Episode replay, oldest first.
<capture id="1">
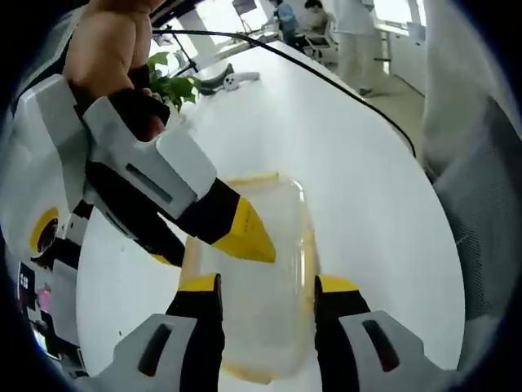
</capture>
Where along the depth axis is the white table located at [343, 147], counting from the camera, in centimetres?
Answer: 24.3
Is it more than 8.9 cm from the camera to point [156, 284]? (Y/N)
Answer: Y
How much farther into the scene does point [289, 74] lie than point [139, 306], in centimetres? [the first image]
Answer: 26.3
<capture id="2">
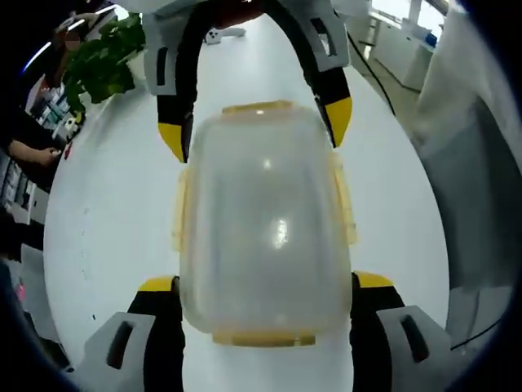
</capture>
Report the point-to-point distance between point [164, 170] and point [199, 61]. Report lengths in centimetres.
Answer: 35.0
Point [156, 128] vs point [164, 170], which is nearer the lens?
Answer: point [164, 170]
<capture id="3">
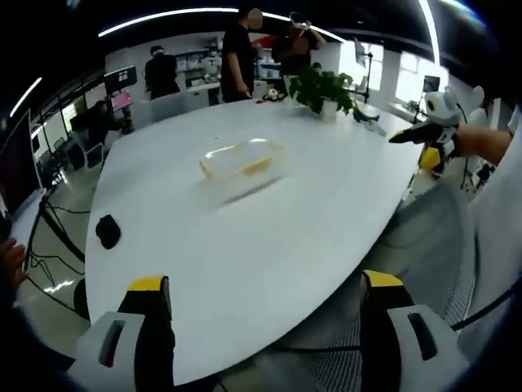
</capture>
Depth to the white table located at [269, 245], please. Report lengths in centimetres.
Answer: 28.3
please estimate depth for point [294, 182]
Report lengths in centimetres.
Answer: 40.8
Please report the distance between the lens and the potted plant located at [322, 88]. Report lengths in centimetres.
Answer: 67.4
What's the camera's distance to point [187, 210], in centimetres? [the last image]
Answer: 33.7
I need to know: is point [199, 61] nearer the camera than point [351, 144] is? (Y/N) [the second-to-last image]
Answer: N
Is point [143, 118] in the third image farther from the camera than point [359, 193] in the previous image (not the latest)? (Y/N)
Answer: Y
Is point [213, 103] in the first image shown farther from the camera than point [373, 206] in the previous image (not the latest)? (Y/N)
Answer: Y
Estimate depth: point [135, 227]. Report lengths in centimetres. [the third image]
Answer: 29.6
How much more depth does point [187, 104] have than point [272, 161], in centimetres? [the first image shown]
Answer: 36.0
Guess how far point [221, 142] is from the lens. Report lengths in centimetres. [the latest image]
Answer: 57.1
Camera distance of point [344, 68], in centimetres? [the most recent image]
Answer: 429.5
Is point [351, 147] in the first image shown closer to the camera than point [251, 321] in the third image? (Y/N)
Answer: N
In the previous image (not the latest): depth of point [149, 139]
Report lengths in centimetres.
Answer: 23.9
